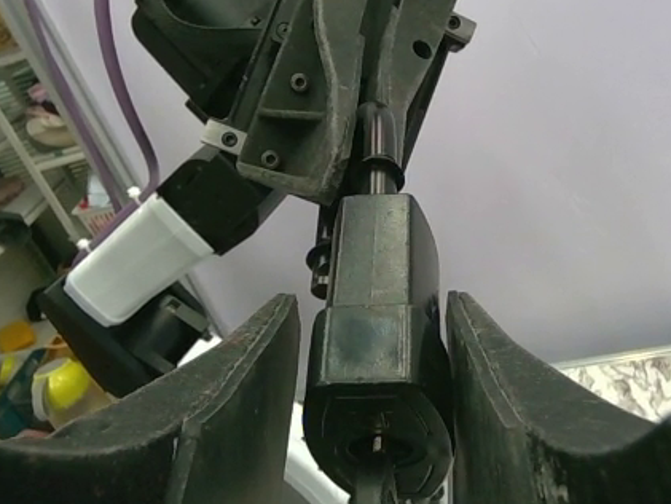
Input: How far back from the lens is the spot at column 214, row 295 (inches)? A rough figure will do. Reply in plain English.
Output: The estimated depth of the spot at column 214, row 295 from the camera is 34 inches.
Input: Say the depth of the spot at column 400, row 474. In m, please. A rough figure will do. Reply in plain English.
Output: The spot at column 400, row 474 is at a depth of 0.13 metres.
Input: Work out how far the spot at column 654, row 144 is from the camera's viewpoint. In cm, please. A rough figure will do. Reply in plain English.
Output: Relative to the camera, the spot at column 654, row 144 sits at a depth of 64 centimetres.
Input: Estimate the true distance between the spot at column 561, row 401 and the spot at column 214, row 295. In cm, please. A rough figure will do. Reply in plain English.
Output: The spot at column 214, row 295 lies at a distance from the spot at column 561, row 401 of about 82 centimetres.
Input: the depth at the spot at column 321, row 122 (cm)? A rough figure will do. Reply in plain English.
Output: From where the picture was taken, the spot at column 321, row 122 is about 21 centimetres away.
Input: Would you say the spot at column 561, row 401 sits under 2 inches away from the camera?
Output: no
